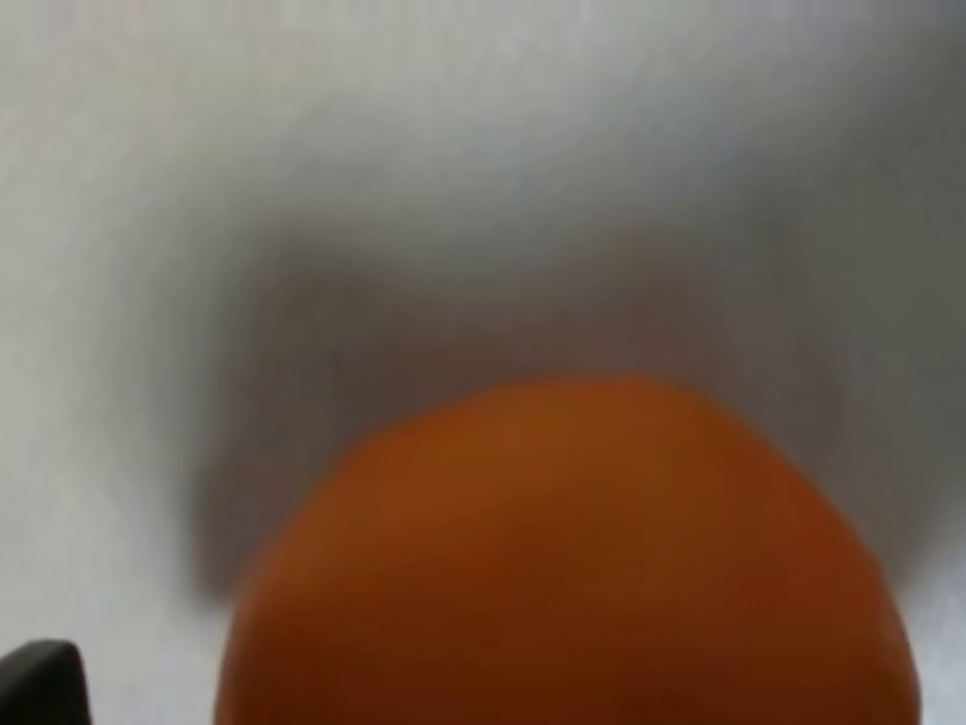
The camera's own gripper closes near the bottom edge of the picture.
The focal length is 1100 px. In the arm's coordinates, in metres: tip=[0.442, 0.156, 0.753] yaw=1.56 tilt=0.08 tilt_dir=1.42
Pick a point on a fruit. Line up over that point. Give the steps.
Fruit: pixel (563, 634)
Where the gripper would land: (515, 572)
Error right in the picture ~ 0.001 m
Error up in the picture ~ 0.021 m, ignoring height (the point only appears below the landing spot because of the viewpoint)
Picture right, in the arm's axes = (cos(yaw), sin(yaw)) = (cos(1.56), sin(1.56)) = (0.011, 1.000)
Picture up, in the arm's axes = (-sin(yaw), cos(yaw)) = (-1.000, 0.011)
Move = error right * picture right + error up * picture up = 0.001 * (0.011, 1.000) + 0.021 * (-1.000, 0.011) = (-0.021, 0.001) m
Goal = tip + move = (0.442, 0.156) + (-0.021, 0.001) = (0.421, 0.157) m
Length of the move = sqrt((-0.021)**2 + 0.001**2) = 0.021 m
Lined up before the move (within 0.02 m)? 0.021 >= 0.02, so no
